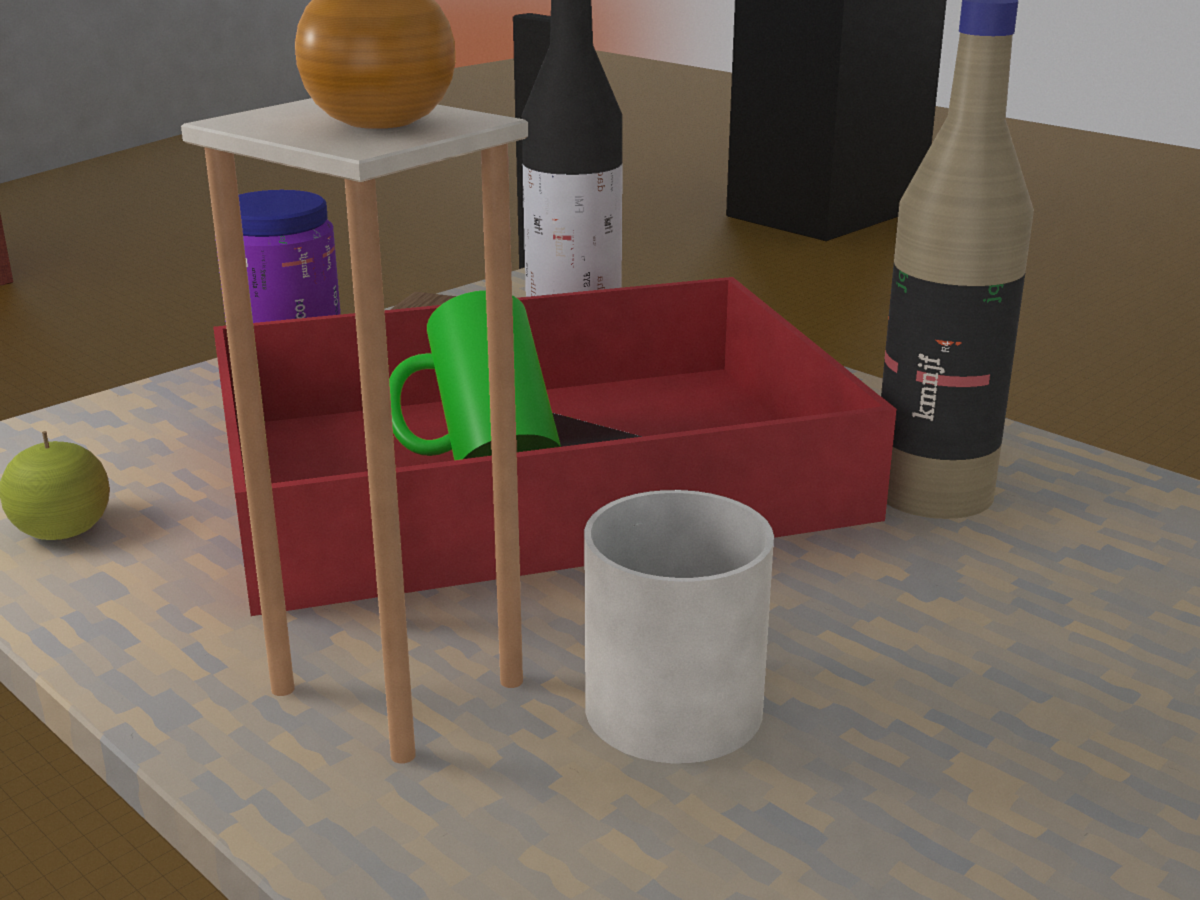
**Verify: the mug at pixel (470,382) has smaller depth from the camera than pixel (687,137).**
yes

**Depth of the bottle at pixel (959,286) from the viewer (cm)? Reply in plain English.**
The bottle at pixel (959,286) has a depth from the camera of 78.0 centimeters.

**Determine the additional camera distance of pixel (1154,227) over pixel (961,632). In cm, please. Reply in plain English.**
Pixel (1154,227) sits deeper in the scene than pixel (961,632), by 329.9 centimeters.

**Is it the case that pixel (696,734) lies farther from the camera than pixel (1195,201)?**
no

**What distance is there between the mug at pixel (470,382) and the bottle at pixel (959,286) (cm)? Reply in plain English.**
The 3D distance between the mug at pixel (470,382) and the bottle at pixel (959,286) comes to 29.4 centimeters.

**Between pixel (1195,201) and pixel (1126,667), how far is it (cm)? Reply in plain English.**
The direct distance between pixel (1126,667) and pixel (1195,201) works out to 402.9 centimeters.

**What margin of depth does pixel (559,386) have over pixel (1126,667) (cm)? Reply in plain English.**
Relative to the camera, pixel (559,386) is deeper than pixel (1126,667) by 32.5 centimeters.

